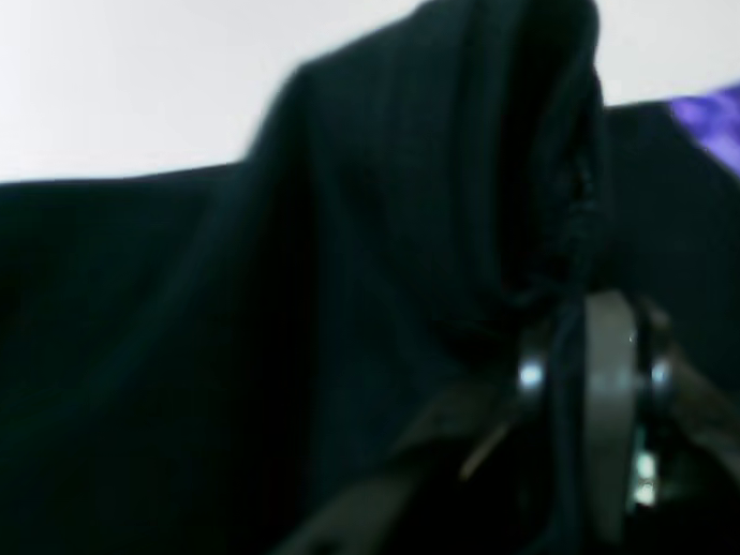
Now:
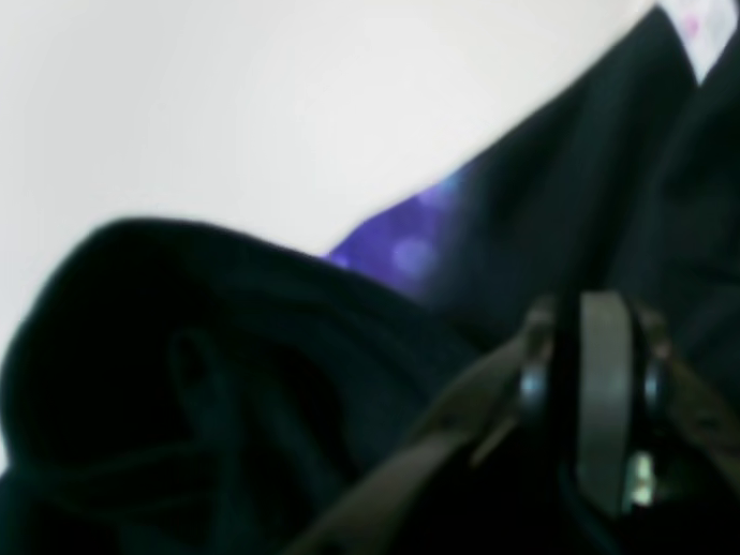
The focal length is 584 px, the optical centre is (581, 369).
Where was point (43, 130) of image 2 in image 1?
out of view
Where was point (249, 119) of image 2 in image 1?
out of view
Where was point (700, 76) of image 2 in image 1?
out of view
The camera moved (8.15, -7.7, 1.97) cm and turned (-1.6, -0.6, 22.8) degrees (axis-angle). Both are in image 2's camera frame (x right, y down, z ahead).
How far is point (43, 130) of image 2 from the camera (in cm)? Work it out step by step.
Match in image 1: out of view, so can't triangulate
Depth by eye ≈ 15.5 cm
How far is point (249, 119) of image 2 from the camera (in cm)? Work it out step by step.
Match in image 1: out of view, so can't triangulate
Depth by eye ≈ 17.6 cm
